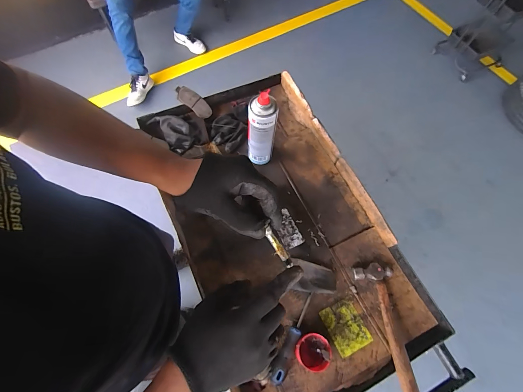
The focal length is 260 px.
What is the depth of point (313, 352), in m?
0.507
